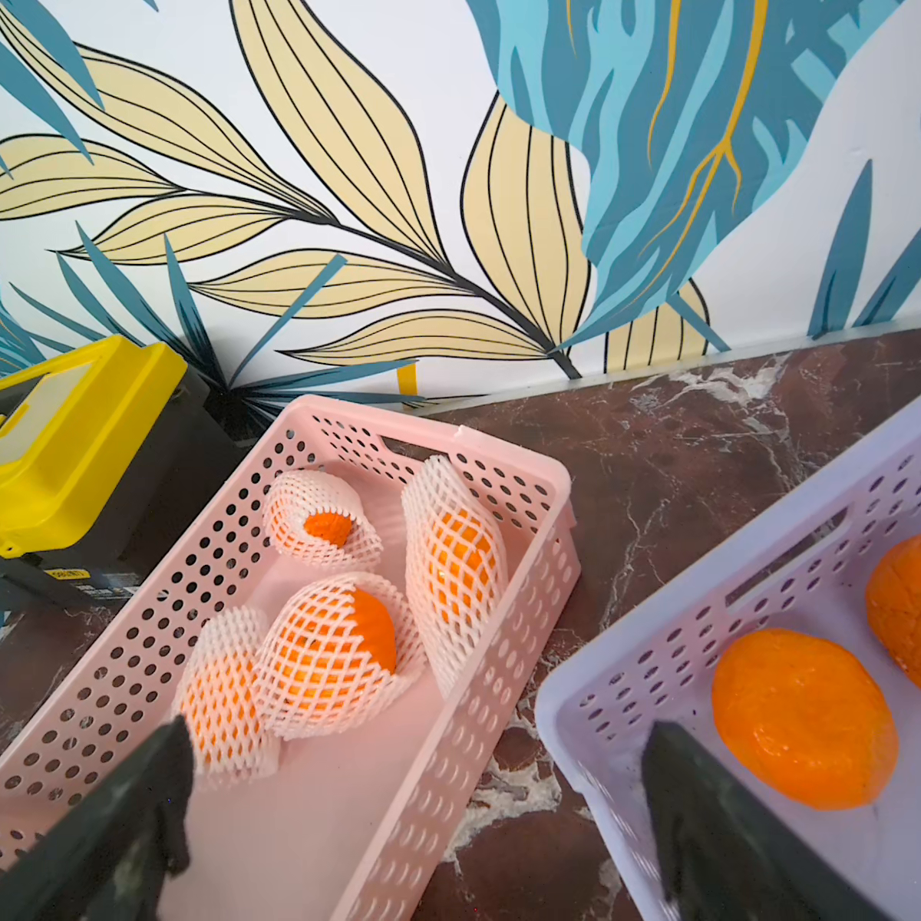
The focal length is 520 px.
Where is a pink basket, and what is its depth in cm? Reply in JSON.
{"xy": [325, 839], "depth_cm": 29.2}
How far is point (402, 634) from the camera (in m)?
0.315
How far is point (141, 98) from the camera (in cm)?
35.8
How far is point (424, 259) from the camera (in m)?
0.402
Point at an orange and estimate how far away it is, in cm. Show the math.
Pixel: (801, 711)
Opposite edges: (763, 781), (849, 652)
Span in pixels = √((849 - 763)² + (781 - 652)²) = 155 px
Physical span ≈ 6.0 cm
Depth = focal length × physical span / span in pixels = 520 × 6.0 / 155 = 20.1 cm
